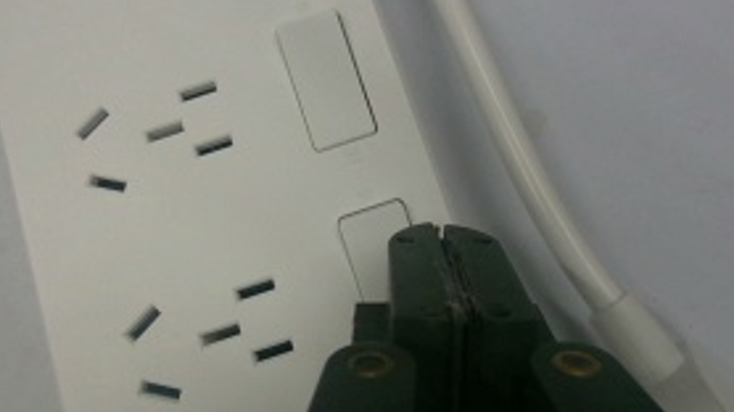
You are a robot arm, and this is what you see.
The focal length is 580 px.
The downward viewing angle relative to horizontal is 76 deg.
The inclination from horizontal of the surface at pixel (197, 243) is 2 deg.
